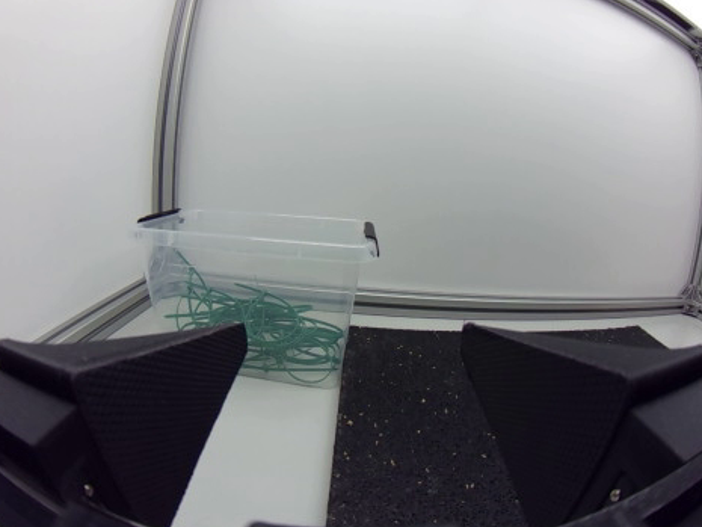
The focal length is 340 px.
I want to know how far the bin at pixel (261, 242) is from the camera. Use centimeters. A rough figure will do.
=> 32 centimeters or so.
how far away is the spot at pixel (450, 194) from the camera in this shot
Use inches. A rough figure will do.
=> It's roughly 24 inches from the lens.
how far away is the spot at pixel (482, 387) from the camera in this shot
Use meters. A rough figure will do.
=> Estimated at 0.10 meters.
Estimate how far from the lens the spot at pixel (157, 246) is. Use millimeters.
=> Its depth is about 337 millimeters.
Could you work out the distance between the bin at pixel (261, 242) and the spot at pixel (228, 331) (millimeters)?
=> Estimated: 223 millimeters.
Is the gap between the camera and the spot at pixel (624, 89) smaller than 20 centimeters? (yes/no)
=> no
